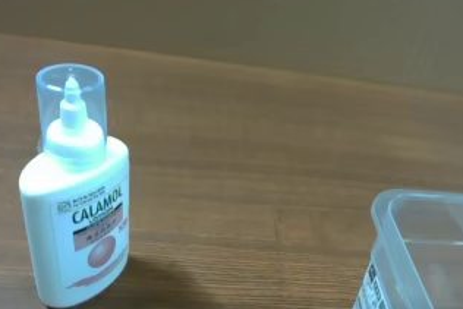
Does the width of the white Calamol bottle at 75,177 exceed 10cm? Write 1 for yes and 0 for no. 0
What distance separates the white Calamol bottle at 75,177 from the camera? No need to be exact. 23cm.
